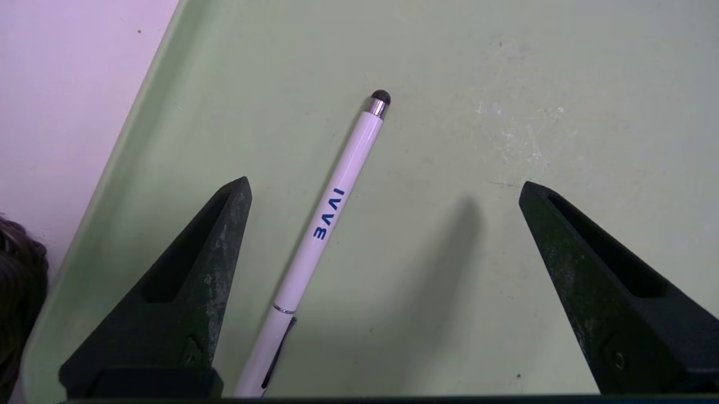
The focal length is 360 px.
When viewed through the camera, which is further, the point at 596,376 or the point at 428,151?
the point at 428,151

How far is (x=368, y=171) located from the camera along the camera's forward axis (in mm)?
147

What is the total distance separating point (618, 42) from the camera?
14.9 centimetres

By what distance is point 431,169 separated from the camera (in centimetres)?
14.8

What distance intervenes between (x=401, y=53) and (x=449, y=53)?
0.064 feet

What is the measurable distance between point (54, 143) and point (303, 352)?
132mm

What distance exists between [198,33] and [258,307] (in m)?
0.112

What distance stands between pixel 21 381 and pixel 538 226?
0.196 metres

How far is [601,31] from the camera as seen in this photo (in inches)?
5.87

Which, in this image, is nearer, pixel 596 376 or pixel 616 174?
pixel 596 376

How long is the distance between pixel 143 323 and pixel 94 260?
9.7 cm

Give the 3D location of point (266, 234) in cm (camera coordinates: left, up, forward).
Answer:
(3.7, -1.2, 14.6)

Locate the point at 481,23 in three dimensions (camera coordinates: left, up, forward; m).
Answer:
(-0.050, 0.074, 0.148)

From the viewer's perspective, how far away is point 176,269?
0.271ft

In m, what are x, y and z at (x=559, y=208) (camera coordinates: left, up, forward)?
(-0.059, -0.001, 0.106)

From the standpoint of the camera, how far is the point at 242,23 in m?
0.145

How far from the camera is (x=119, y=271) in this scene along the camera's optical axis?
0.144 meters

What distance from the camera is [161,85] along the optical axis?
140 mm

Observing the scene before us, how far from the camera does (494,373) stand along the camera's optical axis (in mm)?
149
